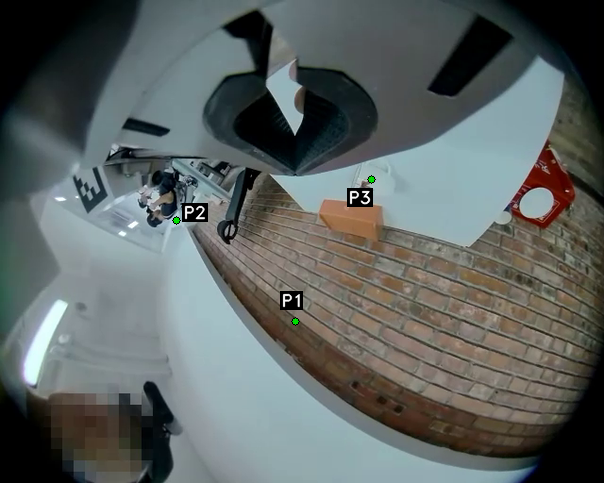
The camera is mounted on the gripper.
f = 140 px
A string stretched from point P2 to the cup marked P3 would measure three hundred sixty-nine centimetres.
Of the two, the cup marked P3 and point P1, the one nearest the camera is the cup marked P3.
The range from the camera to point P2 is two hundred fifty-five centimetres.
